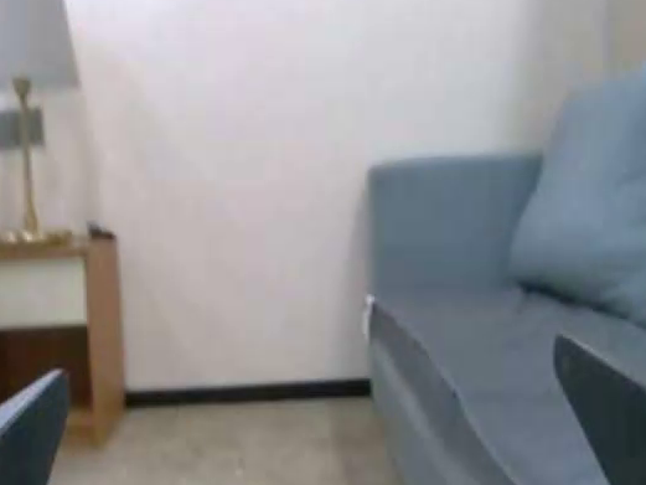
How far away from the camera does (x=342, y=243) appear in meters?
2.010

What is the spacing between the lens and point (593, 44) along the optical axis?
2.040 metres

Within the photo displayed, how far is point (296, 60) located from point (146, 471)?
1049 millimetres

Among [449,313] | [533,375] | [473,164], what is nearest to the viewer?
[533,375]

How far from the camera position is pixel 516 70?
202.6cm

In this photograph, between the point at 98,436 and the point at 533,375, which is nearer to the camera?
the point at 533,375

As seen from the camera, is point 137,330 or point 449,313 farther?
point 137,330

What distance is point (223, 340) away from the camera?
6.540 feet

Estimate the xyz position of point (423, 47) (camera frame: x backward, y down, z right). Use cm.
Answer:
(-199.9, -45.5, 30.8)

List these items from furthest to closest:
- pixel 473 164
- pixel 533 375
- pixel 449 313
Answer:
pixel 473 164
pixel 449 313
pixel 533 375

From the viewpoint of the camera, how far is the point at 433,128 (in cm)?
201.5

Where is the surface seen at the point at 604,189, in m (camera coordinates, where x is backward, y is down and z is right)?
(-1.391, -0.083, 0.602)

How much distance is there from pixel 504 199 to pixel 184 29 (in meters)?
1.049

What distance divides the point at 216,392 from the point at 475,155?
986 mm

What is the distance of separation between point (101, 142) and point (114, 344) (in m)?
0.490

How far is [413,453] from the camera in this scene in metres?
1.150

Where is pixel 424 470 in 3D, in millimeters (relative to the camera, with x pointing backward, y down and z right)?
(-1064, 297, 174)

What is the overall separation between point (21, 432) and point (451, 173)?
1.807 meters

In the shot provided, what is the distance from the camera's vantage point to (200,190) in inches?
77.41

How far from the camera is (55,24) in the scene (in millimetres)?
1675

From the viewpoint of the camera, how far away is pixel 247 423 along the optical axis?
1829 mm

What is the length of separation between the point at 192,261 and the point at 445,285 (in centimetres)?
79.5
